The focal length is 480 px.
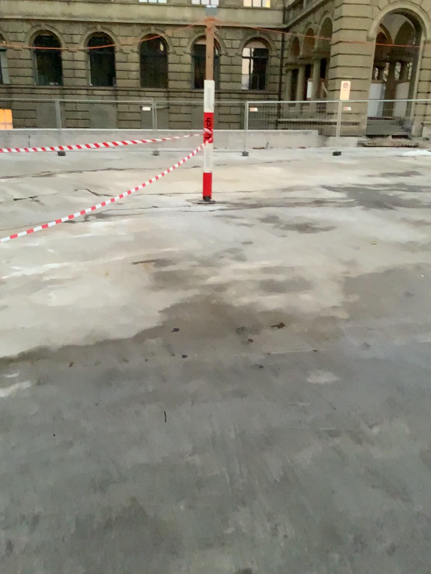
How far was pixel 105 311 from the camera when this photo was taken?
3.77 m

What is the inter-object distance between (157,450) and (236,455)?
1.20 feet

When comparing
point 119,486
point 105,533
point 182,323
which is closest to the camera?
point 105,533

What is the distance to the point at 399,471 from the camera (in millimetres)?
2053

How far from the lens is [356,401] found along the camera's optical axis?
255cm

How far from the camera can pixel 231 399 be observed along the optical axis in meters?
2.60

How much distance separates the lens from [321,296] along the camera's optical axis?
406cm

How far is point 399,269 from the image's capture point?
4695 millimetres

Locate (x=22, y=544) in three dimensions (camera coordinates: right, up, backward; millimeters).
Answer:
(-693, -953, -1717)

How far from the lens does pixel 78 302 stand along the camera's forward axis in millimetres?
3945

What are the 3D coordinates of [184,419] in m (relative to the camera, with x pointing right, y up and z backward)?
(-0.16, -0.71, -2.44)

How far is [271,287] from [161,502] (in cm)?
260

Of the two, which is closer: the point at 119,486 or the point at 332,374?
the point at 119,486

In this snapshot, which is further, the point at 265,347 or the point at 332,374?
the point at 265,347

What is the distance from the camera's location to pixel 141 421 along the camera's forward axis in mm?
2424

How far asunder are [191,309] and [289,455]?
1800mm

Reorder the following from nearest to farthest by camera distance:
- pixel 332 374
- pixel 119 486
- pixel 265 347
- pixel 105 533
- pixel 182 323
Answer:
pixel 105 533 < pixel 119 486 < pixel 332 374 < pixel 265 347 < pixel 182 323

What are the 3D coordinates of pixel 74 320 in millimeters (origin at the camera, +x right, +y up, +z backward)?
(-1065, -303, -3609)

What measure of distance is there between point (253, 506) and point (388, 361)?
1.48 meters

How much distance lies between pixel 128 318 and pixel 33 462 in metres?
1.59

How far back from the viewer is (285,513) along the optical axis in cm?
184

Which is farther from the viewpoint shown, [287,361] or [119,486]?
[287,361]

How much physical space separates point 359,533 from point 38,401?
68.3 inches
